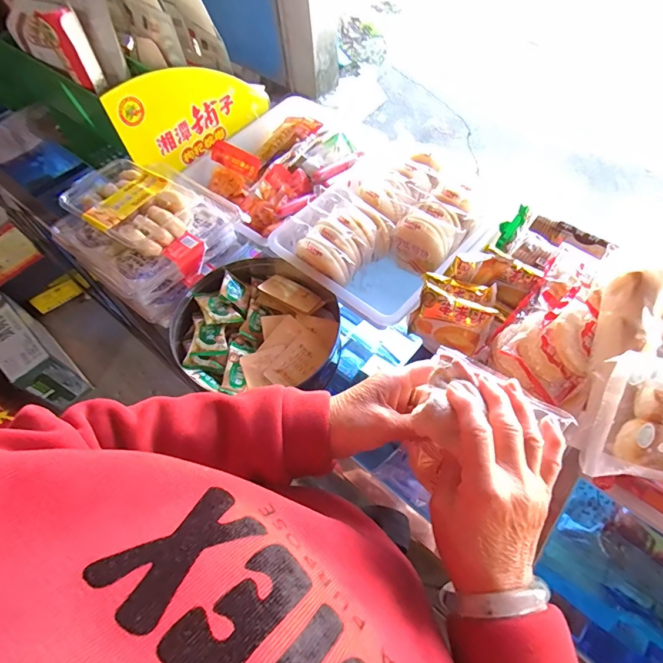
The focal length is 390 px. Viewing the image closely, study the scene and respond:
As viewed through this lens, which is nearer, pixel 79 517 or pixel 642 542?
pixel 79 517

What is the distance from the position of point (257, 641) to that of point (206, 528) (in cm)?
5.7

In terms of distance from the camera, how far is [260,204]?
65.1cm

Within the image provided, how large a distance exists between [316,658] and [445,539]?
136 mm

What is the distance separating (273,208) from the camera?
2.126ft

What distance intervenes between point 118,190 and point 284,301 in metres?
0.272

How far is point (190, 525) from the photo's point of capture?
0.630 ft

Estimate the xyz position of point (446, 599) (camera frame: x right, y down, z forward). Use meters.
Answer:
(0.078, 0.182, 0.268)

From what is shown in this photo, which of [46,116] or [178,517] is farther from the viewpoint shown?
[46,116]

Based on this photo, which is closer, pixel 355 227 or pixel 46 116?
pixel 355 227

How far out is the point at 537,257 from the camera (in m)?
0.535

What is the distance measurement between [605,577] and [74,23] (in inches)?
42.45

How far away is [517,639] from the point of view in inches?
9.16

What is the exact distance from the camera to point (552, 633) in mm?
240

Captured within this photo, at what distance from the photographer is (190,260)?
0.549 m

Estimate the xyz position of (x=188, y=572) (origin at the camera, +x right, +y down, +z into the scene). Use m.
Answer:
(-0.061, 0.103, 0.168)

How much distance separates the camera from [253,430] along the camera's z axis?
304mm

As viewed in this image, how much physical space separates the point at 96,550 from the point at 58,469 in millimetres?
41

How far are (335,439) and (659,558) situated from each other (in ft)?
1.863

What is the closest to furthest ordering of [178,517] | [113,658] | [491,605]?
[113,658]
[178,517]
[491,605]

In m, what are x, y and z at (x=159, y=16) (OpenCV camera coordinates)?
(-0.262, -0.479, 0.600)

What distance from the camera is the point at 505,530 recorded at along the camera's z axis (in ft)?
0.818

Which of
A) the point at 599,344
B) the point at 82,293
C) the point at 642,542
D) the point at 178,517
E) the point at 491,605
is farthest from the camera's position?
the point at 82,293
